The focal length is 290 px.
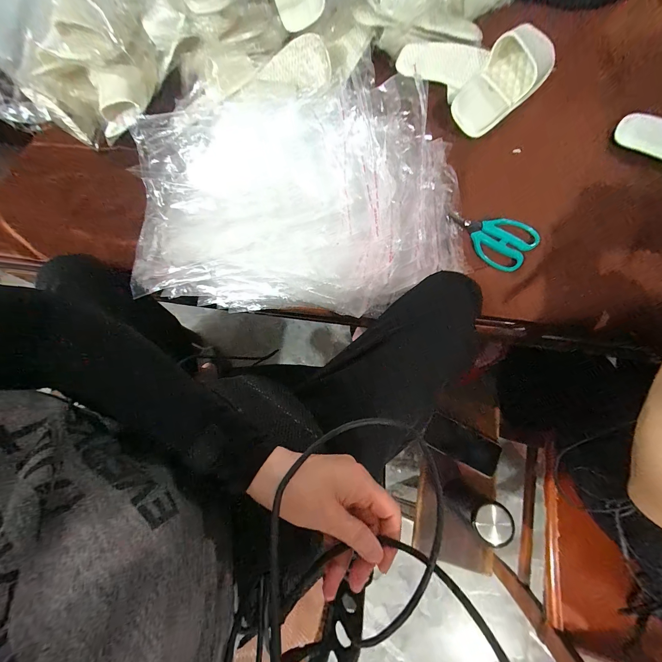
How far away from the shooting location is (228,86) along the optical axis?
57.1 cm

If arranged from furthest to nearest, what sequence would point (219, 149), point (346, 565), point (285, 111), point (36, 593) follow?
point (219, 149)
point (285, 111)
point (346, 565)
point (36, 593)

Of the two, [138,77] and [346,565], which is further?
[138,77]

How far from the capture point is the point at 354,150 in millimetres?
454

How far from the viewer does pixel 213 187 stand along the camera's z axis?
23.06 inches

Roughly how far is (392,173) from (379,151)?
3.8cm

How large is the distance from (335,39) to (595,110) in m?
0.52

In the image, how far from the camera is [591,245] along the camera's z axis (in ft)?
1.33

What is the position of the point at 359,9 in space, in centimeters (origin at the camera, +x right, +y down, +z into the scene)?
(5.3, -59.1, 52.6)

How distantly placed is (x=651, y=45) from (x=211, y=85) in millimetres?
872

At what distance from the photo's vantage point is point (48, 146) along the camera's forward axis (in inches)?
27.13

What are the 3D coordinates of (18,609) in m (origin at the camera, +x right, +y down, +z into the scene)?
(-0.145, 0.129, 0.132)

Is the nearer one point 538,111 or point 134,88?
point 538,111

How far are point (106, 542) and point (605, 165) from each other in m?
0.79

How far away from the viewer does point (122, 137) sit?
2.025 feet

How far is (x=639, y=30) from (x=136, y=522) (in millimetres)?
1101

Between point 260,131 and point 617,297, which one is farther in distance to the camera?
point 260,131

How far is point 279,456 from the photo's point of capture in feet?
0.75

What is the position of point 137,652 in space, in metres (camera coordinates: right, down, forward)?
(-0.091, 0.151, 0.134)

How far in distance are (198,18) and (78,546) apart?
801 mm

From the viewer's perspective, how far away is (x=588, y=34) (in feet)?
1.90

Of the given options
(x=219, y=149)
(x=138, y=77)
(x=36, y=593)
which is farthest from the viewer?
(x=138, y=77)

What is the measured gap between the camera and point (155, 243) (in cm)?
47.7
